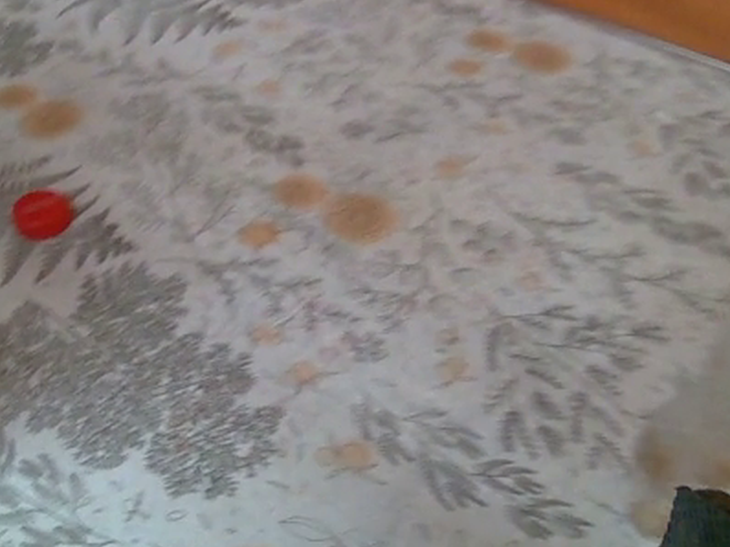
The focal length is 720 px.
### Is the small round red plastic cap at column 41, row 213 neither right of the centre nor in the exact middle of the photo?
yes

### I want a half-size crop that excludes the small round red plastic cap at column 41, row 213. Which half do I discard, left or right?
left

